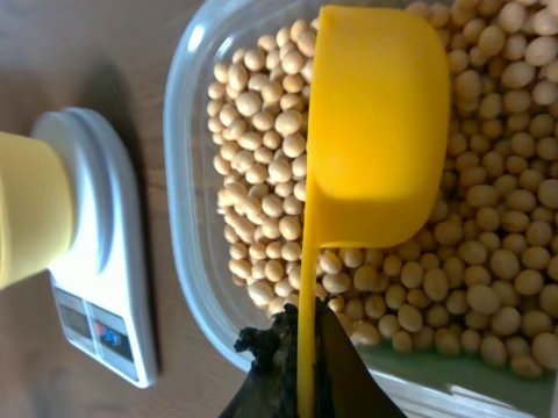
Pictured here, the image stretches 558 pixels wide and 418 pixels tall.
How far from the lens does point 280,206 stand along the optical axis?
123 millimetres

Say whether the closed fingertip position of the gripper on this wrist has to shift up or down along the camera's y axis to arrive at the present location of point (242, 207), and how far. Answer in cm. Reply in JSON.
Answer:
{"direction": "up", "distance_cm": 3.5}

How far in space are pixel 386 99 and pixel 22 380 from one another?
27.61 inches

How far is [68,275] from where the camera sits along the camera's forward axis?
32.7 centimetres

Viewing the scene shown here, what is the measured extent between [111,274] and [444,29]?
27.3cm

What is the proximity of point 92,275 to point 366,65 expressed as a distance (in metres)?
0.276

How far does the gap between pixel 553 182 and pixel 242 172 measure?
0.090 metres

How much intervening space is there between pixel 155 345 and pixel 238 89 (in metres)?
0.240

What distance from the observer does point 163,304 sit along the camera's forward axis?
28.7 centimetres

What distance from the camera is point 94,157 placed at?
269 millimetres

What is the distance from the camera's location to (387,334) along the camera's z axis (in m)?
0.102

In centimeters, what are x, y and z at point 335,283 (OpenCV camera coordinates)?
(1.7, 2.2, 11.2)

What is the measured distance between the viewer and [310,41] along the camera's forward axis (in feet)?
0.352

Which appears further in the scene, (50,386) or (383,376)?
(50,386)

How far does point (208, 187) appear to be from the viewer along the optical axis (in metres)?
0.135

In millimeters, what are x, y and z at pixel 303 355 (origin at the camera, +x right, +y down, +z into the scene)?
(5, 29, 74)

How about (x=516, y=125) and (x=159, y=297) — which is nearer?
(x=516, y=125)

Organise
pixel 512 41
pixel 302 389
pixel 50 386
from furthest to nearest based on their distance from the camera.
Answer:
1. pixel 50 386
2. pixel 512 41
3. pixel 302 389

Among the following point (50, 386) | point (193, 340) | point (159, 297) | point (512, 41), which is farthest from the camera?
point (50, 386)

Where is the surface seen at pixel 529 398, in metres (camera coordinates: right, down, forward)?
(0.055, 0.042, 0.080)

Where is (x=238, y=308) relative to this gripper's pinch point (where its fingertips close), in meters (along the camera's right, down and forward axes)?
(-0.017, -0.001, 0.034)

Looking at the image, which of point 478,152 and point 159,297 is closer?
point 478,152

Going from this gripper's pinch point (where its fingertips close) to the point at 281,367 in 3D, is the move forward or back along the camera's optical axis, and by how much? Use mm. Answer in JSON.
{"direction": "back", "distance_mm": 24}

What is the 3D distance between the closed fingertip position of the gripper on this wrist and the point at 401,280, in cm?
3.4

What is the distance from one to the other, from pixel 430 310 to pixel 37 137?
0.311 meters

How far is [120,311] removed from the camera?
0.943ft

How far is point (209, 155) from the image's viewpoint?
135 mm
